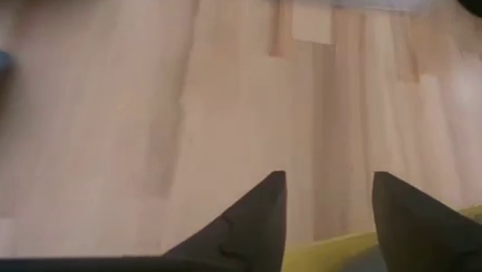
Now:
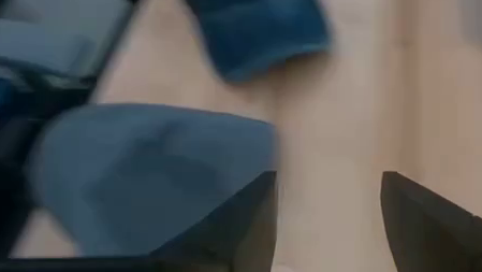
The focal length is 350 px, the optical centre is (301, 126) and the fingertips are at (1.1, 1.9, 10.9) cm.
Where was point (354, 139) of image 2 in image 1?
[116, 76]
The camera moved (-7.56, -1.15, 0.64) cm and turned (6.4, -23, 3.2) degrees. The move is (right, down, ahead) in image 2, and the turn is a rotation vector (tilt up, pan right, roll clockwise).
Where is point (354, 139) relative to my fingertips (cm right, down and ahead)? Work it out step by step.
Same point in image 1: (116, 76)
Lens distortion: small
Without the rotation = (116, 76) rotated by (-6.4, 23, -3.2) degrees = (271, 125)
Disparity in x = 271 - 354 = -83 px
Pixels from centre = 271 - 301 = -30 px
Depth = (focal length * move right - pixels from centre * move ahead) / disparity = (350 * (-7.56) - (-30) * 0.64) / (-83) = (-2646 - (-19.2)) / (-83) = -2626.8 / (-83) = 31.6 cm
Right of the camera = (x - centre x) * depth / focal length = (354 - 301) * 31.6 / 350 = 4.8 cm
Down from the camera = (y - centre y) * depth / focal length = (139 - 126) * 31.6 / 350 = 1.2 cm
From the fingertips = (right, down, depth) - fingertips = (4.8, 1.2, 31.6) - (1.1, 1.9, 10.9) = (3.7, -0.7, 20.7) cm
Between the fingers? no
